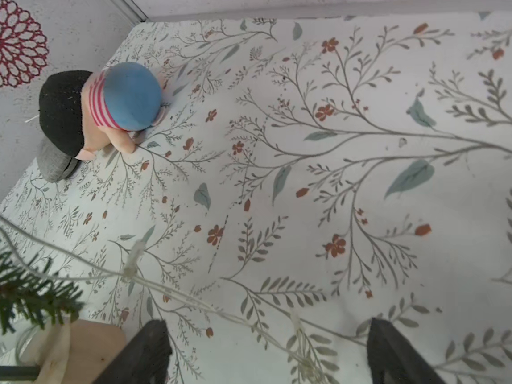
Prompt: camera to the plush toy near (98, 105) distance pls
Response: 38.3 cm

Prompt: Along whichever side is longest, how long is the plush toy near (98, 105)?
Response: 16.3 cm

